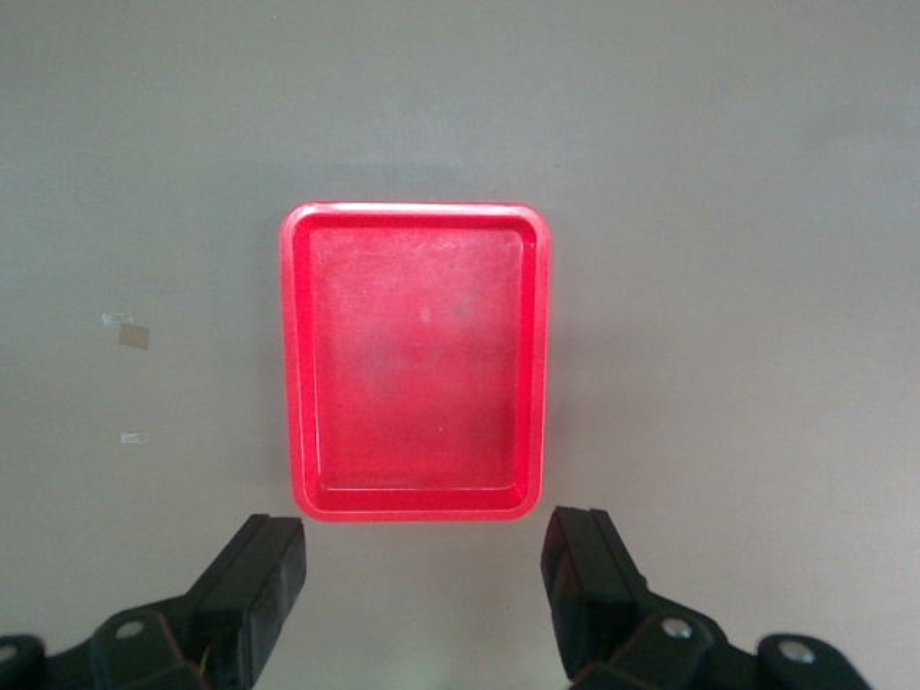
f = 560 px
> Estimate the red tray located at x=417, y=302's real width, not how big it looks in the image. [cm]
26.3 cm
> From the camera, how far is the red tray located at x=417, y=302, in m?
0.581 m
